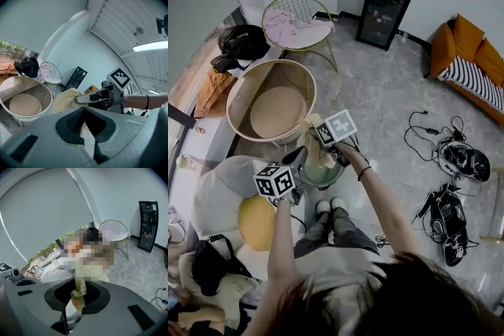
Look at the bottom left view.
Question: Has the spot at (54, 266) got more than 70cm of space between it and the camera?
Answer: Yep.

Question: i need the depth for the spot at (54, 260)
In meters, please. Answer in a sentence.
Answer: The camera is separated from the spot at (54, 260) by 0.824m.

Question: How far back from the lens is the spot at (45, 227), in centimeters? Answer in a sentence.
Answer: Seen from the camera, the spot at (45, 227) lies at a depth of 67.0cm.

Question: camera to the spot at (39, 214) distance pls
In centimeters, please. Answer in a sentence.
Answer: Looking through the camera, the spot at (39, 214) is about 53.0cm away.

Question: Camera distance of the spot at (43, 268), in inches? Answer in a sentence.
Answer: The depth of the spot at (43, 268) is 35.3in.

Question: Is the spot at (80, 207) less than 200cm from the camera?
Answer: Yep.

